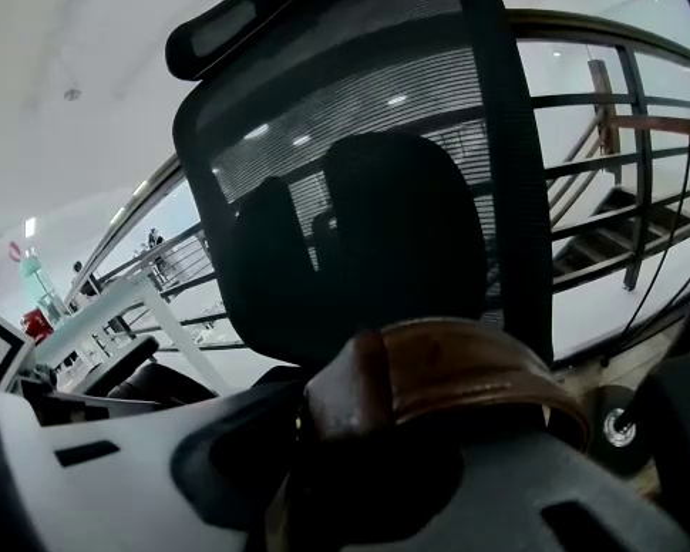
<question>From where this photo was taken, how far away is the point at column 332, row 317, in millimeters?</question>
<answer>approx. 259 millimeters</answer>
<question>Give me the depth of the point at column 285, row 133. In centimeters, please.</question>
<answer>approx. 22 centimeters</answer>
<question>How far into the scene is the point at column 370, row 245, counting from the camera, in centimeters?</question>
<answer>approx. 21 centimeters</answer>
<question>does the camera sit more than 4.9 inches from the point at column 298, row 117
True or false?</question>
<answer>true</answer>
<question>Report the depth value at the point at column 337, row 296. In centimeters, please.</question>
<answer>approx. 25 centimeters</answer>
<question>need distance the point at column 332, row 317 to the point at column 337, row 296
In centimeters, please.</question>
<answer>approx. 3 centimeters</answer>
